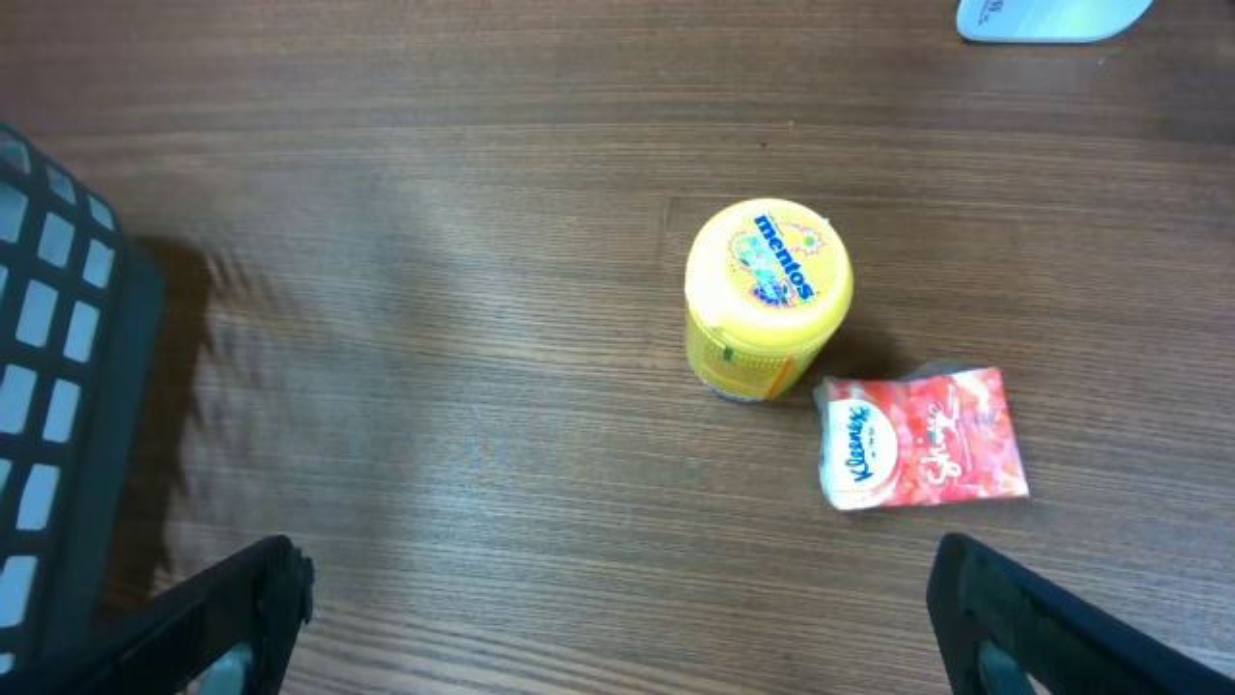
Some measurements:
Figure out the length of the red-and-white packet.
about 7.2cm
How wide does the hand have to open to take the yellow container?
about 5.3cm
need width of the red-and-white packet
about 4.9cm
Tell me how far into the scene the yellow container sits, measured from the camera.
about 20.6cm
